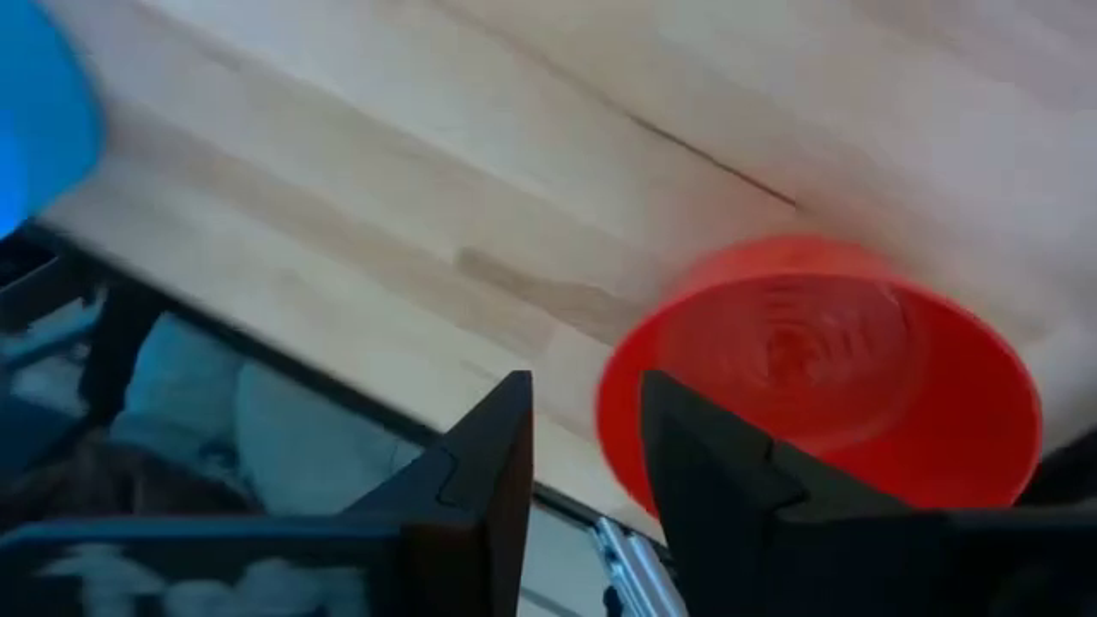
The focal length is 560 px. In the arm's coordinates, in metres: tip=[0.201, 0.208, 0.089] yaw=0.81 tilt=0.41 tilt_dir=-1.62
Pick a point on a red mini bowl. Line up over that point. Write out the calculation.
Red mini bowl: pixel (828, 350)
Spot straight below the gripper: (669, 199)
Error right in the picture: about 0.060 m
Error up in the picture: about -0.045 m
Picture right, in the arm's axes = (cos(yaw), sin(yaw)) = (cos(0.81), sin(0.81)) = (0.689, 0.724)
Picture up, in the arm's axes = (-sin(yaw), cos(yaw)) = (-0.724, 0.689)
Move = error right * picture right + error up * picture up = 0.060 * (0.689, 0.724) + (-0.045) * (-0.724, 0.689) = (0.074, 0.012) m
Goal = tip + move = (0.201, 0.208) + (0.074, 0.012) = (0.275, 0.220) m
Distance to move = sqrt(0.074^2 + 0.012^2) = 0.075 m
Lined up before the move (within 0.02 m)? 0.075 >= 0.02, so no
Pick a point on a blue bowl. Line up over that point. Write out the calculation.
Blue bowl: pixel (52, 131)
Spot straight below the gripper: (669, 199)
Error right in the picture: about -0.228 m
Error up in the picture: about 0.011 m
Picture right, in the arm's axes = (cos(yaw), sin(yaw)) = (cos(0.81), sin(0.81)) = (0.689, 0.724)
Picture up, in the arm's axes = (-sin(yaw), cos(yaw)) = (-0.724, 0.689)
Move = error right * picture right + error up * picture up = -0.228 * (0.689, 0.724) + 0.011 * (-0.724, 0.689) = (-0.165, -0.157) m
Goal = tip + move = (0.201, 0.208) + (-0.165, -0.157) = (0.036, 0.051) m
Distance to move = sqrt((-0.165)^2 + (-0.157)^2) = 0.228 m
Lined up before the move (within 0.02 m)? 0.228 >= 0.02, so no
